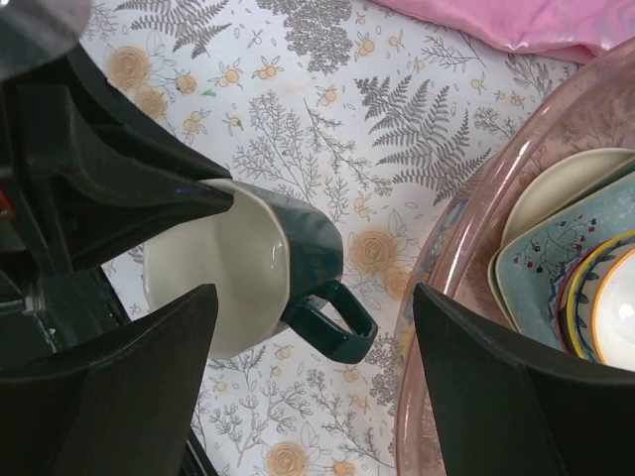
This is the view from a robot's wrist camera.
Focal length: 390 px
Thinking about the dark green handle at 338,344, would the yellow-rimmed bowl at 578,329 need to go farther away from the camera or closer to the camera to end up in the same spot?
Closer.
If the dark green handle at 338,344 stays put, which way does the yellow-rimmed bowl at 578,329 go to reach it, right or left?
Left.
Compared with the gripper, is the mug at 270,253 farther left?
Yes.
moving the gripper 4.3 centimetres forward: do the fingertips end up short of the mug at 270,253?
No.
